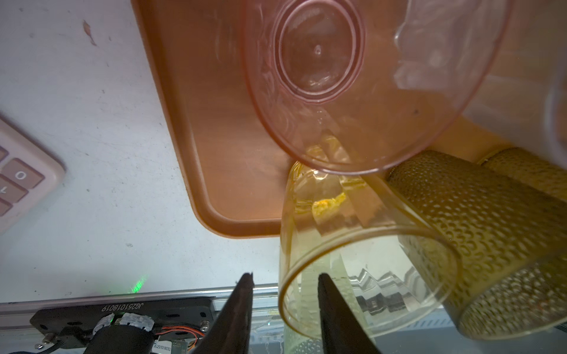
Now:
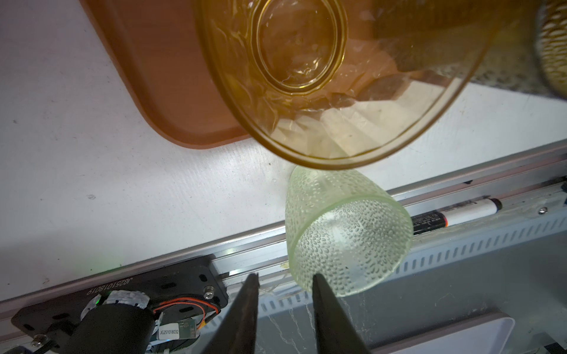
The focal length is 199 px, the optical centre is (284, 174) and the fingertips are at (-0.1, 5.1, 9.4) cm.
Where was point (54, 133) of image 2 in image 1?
[116, 202]
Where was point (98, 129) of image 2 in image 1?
[151, 205]
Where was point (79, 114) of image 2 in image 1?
[141, 193]
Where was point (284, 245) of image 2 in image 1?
[275, 299]
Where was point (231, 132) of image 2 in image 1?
[257, 228]
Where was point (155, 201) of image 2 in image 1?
[180, 255]
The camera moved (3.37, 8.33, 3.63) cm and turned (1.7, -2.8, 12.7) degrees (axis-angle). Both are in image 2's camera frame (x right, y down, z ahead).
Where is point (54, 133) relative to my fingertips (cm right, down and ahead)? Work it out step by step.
In image 1: (116, 202)
Lens distortion: small
Without the rotation = (116, 202) rotated by (-1.7, 2.8, -12.7) degrees = (141, 241)
Disparity in y = 241 - 133 = 108 px
Pixels from centre = 241 - 174 = 67 px
Depth = (focal length * move down - pixels from centre * move ahead) / disparity = (199 * 8.33 - 67 * 3.63) / 108 = (1657.67 - 243.21) / 108 = 1414.46 / 108 = 13.1 cm
Right of the camera: about -15.2 cm
Down from the camera: about -2.5 cm
Offset = (right, down, depth) - fingertips = (-15.2, -2.5, 13.1) - (-0.1, 5.1, 9.4) = (-15.1, -7.6, 3.7) cm
Between the fingers? no
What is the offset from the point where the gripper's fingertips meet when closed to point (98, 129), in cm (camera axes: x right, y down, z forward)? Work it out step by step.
In image 1: (151, 205)
Lens distortion: small
Without the rotation = (151, 205) rotated by (-1.7, 2.8, -12.7) degrees = (174, 237)
Disparity in y = 237 - 129 = 108 px
Pixels from centre = 237 - 174 = 63 px
Depth = (focal length * move down - pixels from centre * move ahead) / disparity = (199 * 8.33 - 63 * 3.63) / 108 = (1657.67 - 228.69) / 108 = 1428.98 / 108 = 13.2 cm
Right of the camera: about -12.4 cm
Down from the camera: about -2.8 cm
Offset = (right, down, depth) - fingertips = (-12.4, -2.8, 13.2) - (-0.1, 5.1, 9.4) = (-12.3, -7.9, 3.8) cm
Between the fingers? no
